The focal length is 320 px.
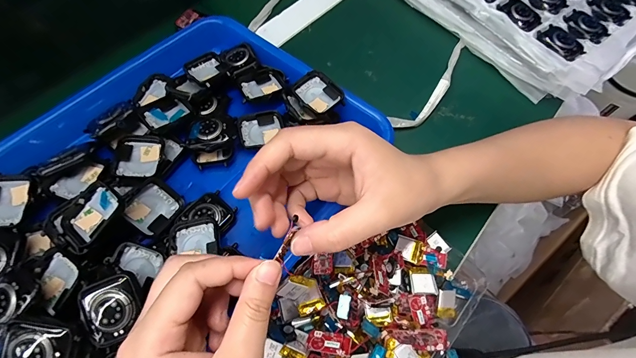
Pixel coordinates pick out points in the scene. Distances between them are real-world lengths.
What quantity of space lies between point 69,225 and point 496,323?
495mm

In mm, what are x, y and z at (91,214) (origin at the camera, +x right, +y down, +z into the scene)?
(-166, 26, 238)

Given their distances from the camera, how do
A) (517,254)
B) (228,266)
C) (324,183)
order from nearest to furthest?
(228,266)
(324,183)
(517,254)

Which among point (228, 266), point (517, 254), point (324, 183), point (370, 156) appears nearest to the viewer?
point (228, 266)

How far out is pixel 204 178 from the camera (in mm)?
283

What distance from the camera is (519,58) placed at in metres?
0.36

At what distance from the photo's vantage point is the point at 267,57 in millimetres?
334

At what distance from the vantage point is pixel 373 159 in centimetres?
19.2

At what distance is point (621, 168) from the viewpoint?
0.25 metres

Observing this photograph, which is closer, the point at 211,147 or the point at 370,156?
the point at 370,156

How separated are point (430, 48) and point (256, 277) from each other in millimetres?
374

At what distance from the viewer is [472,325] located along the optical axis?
1.431ft

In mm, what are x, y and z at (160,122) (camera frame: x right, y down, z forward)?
(-142, -51, 293)

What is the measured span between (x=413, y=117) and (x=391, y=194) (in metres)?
0.19

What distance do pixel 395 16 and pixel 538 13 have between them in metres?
0.17

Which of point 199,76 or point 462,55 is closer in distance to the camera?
point 199,76

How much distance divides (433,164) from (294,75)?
0.572ft

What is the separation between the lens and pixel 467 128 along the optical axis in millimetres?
354

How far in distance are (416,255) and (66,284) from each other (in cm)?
25.1

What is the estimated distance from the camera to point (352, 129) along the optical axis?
0.19 meters

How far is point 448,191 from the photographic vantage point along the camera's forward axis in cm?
21.4

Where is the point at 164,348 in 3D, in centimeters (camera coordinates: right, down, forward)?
(-6.9, 7.6, 14.6)

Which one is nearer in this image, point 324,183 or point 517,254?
point 324,183
